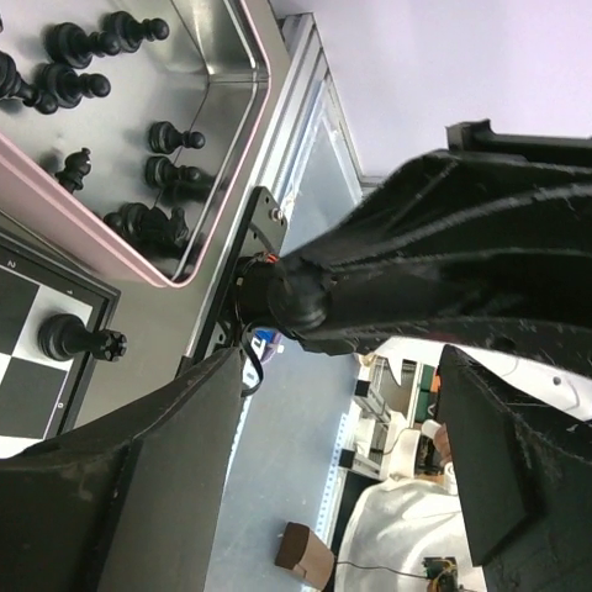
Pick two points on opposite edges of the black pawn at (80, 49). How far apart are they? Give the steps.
True size: about 1.8 cm
Opposite edges: (76, 68), (85, 32)
Size in the image = sqrt((85 - 76)^2 + (68 - 32)^2) = 37 px
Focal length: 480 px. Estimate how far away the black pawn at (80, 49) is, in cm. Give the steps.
Distance = focal length * true size / size in the image = 480 * 1.8 / 37 = 23.4 cm
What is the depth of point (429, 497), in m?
1.030
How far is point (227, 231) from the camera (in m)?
0.420
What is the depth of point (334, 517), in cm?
83.6
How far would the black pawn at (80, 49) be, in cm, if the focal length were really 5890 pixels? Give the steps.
Distance = focal length * true size / size in the image = 5890 * 1.8 / 37 = 286.5 cm
